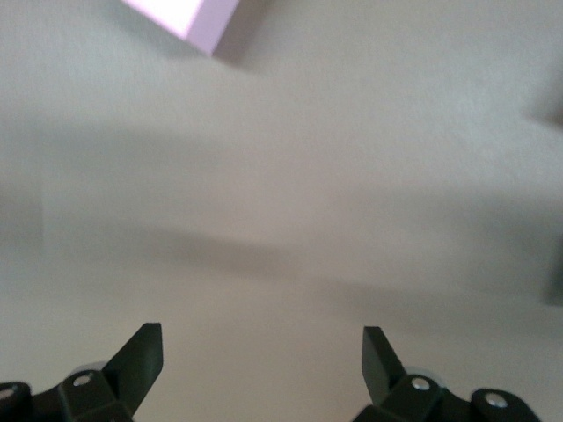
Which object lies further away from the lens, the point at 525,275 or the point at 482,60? The point at 525,275.
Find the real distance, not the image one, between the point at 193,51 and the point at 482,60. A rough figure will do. About 208 millimetres.
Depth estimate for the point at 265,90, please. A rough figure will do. About 252 millimetres.
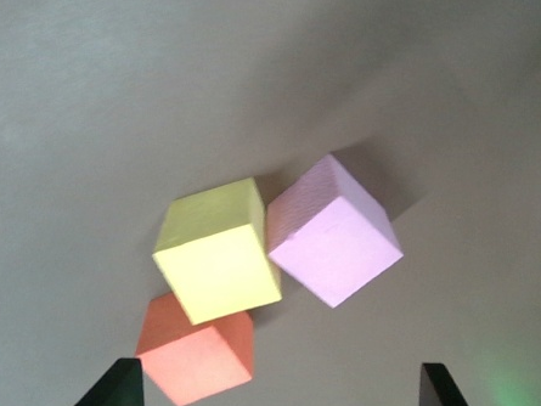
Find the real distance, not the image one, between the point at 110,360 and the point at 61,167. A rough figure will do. About 178 millimetres.
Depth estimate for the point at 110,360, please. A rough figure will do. About 405 millimetres.
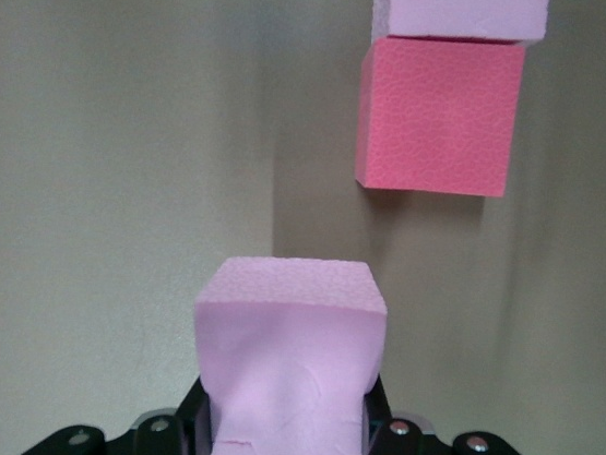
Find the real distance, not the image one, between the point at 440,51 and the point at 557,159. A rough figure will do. About 114 millimetres.
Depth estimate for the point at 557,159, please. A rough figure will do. About 232 millimetres.
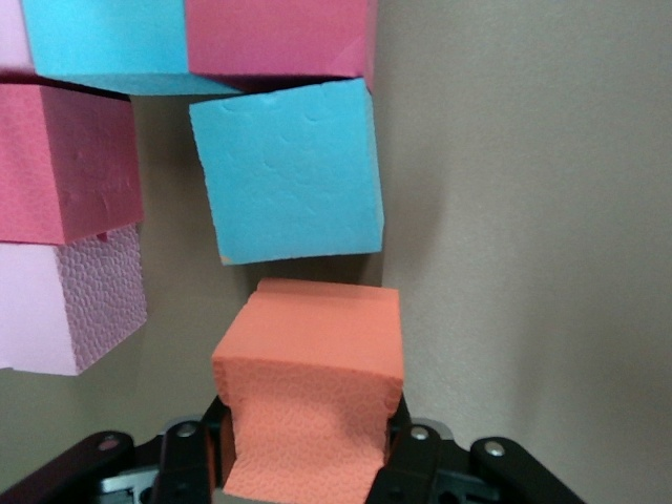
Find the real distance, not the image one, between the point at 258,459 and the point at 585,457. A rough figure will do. About 184 millimetres.
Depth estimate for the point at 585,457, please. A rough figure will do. About 220 millimetres.
